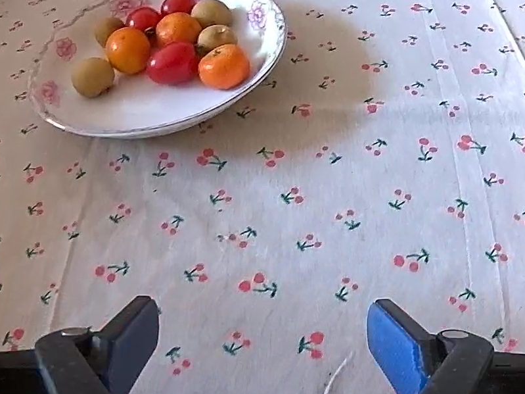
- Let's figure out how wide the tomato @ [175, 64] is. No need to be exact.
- about 3 cm
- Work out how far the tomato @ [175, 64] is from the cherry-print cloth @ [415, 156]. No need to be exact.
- about 17 cm
